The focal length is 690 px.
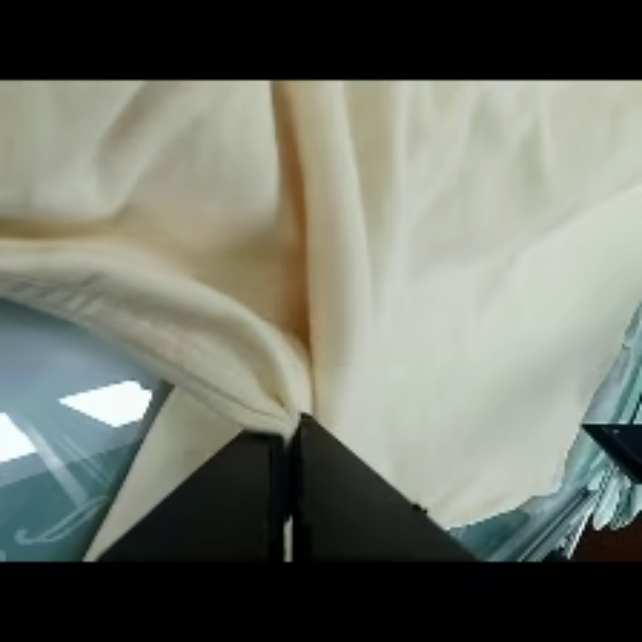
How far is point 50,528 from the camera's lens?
0.183 metres
